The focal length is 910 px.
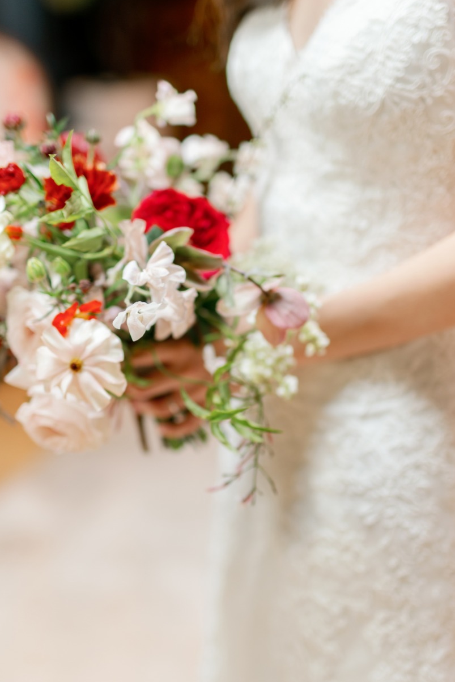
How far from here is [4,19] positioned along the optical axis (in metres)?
4.94

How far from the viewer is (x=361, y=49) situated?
37.4 inches

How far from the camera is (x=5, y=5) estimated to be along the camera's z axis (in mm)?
4929

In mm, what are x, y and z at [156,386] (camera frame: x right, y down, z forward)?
(-78, 49, 985)

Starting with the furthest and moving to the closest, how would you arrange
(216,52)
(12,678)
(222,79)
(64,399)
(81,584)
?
(222,79) > (81,584) > (12,678) > (216,52) > (64,399)

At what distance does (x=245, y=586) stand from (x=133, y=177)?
0.53m

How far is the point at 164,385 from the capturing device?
0.99 m

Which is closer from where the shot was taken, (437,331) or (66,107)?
(437,331)

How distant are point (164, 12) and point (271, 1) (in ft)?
13.7

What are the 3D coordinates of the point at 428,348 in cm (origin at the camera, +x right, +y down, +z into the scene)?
(22, 1, 101)

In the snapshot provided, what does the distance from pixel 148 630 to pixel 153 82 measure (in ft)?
11.7

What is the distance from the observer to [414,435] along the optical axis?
3.27ft

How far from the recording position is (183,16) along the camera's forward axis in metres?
5.11

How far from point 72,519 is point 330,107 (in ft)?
8.15

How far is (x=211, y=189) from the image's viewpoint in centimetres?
119

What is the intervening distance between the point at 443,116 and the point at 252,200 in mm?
362

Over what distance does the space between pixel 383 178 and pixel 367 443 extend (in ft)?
0.96

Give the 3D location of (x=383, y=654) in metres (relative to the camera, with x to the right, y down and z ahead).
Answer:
(0.17, 0.35, 0.99)

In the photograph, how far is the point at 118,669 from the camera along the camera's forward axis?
227cm

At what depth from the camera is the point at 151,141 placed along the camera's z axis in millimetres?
1103

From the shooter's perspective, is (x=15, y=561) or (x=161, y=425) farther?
(x=15, y=561)

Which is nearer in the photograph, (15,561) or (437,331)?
(437,331)

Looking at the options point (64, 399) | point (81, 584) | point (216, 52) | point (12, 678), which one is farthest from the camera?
point (81, 584)
